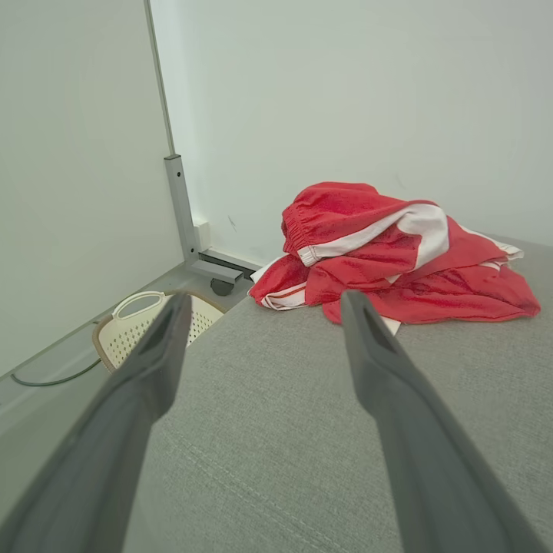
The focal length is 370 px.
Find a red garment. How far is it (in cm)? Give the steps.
Position in the image: (379, 244)
Edge pixels: (286, 239), (533, 294)
Size in pixels = √((533 - 286)² + (294 - 239)²) = 253 px
True size ≈ 24.8 cm
Distance from the camera = focal length · true size / size in pixels = 370 · 24.8 / 253 = 36.3 cm
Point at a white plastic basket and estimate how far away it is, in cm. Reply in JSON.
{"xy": [119, 331], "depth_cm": 76.4}
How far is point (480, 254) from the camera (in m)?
0.39
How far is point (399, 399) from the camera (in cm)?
7.4
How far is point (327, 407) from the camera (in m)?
0.30
